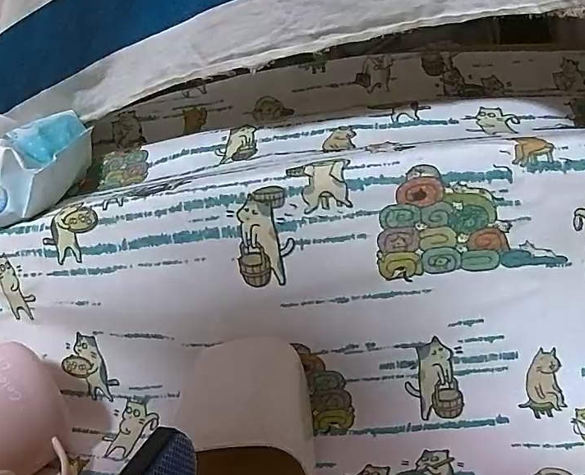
(1) Which is the far one, the pink mug seen at (3, 422) or the tan cup seen at (250, 446)? Reply in plain English.
Solution: Of the pink mug seen at (3, 422) and the tan cup seen at (250, 446), the one farther from the camera is the pink mug.
(2) does the camera sit more than 40 cm from the spot at (368, 207)
Return a boolean.
Solution: false
(3) Between the pink mug seen at (3, 422) and the tan cup seen at (250, 446), how far is it? Reply in plain English.
Solution: The 3D distance between the tan cup seen at (250, 446) and the pink mug seen at (3, 422) comes to 17.2 cm.
